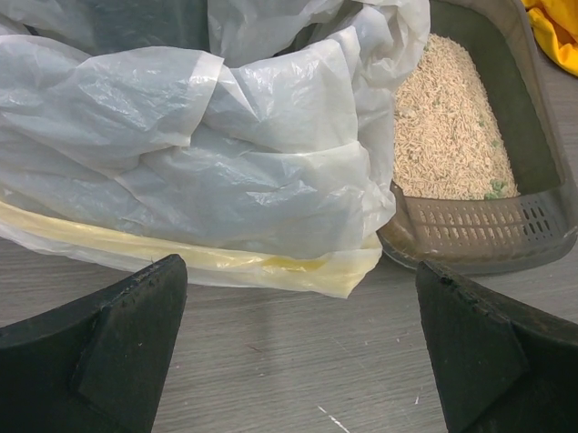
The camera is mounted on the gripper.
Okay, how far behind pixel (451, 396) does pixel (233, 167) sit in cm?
It's 4.9 cm farther away.
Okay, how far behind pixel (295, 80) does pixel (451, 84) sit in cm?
It's 36.0 cm farther away.
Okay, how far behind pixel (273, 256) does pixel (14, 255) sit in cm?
It's 15.0 cm farther away.
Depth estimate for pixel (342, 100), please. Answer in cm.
The camera is 15.9 cm from pixel (342, 100).
